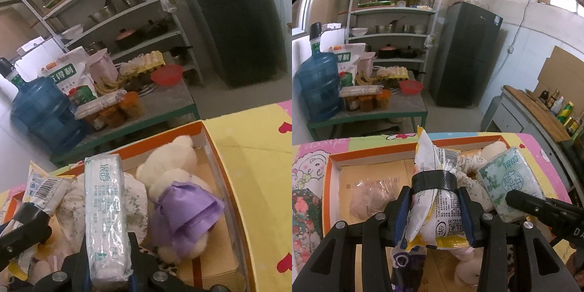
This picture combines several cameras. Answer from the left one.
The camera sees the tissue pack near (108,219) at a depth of 9.3 cm.
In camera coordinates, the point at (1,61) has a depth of 67.6 cm.
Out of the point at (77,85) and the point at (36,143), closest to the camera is the point at (36,143).
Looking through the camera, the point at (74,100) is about 102.2 cm away.
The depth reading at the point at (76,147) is 95.6 cm.
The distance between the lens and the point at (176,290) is 6.1 cm.
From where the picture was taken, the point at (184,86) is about 91.1 cm away.
